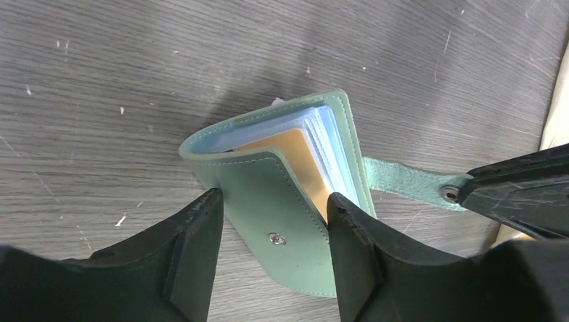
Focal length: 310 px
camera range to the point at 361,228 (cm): 9.7
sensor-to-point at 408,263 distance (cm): 6.1
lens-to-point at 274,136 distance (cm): 14.3
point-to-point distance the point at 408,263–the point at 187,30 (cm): 13.7
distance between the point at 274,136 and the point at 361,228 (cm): 6.3
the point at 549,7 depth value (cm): 30.0
